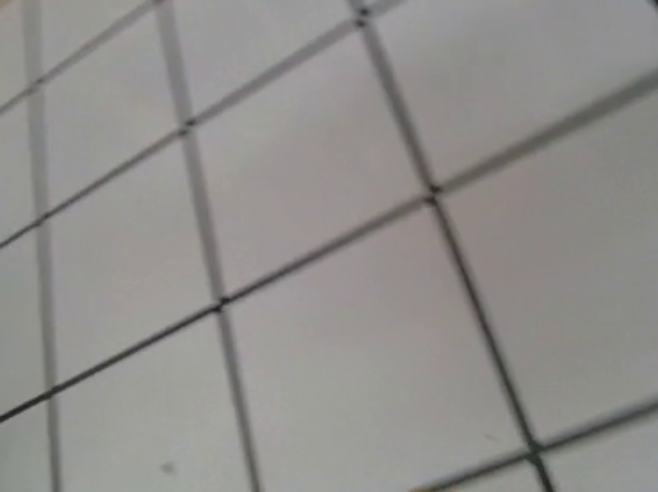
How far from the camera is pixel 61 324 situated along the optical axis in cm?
33.9

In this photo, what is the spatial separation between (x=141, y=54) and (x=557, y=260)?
0.853ft

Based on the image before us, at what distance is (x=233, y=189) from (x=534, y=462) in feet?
0.572

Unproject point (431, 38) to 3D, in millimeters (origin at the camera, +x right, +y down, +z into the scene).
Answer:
(42, -86, 293)

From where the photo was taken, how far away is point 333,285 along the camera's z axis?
0.271 meters

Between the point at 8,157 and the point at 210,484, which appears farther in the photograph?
the point at 8,157

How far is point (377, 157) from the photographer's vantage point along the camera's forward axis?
0.930 feet

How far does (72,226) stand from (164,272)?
0.076 metres

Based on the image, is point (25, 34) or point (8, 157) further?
point (25, 34)

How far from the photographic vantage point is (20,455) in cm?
32.1

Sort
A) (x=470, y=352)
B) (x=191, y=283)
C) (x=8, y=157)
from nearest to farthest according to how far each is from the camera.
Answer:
1. (x=470, y=352)
2. (x=191, y=283)
3. (x=8, y=157)

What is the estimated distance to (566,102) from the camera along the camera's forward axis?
252 mm

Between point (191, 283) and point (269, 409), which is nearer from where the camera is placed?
point (269, 409)

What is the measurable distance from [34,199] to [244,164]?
142 millimetres

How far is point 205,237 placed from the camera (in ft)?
1.030

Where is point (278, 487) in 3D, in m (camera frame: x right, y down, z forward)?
(-0.018, 0.087, 0.250)

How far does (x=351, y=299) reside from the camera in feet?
0.869

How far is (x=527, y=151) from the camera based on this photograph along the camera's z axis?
25.2cm

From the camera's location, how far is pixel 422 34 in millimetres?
295

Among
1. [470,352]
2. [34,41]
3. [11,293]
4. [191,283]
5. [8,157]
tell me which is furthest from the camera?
[34,41]

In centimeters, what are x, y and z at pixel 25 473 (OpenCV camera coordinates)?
(-13.8, 10.3, 31.5)

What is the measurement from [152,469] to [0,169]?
225 millimetres

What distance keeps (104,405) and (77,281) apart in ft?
0.230
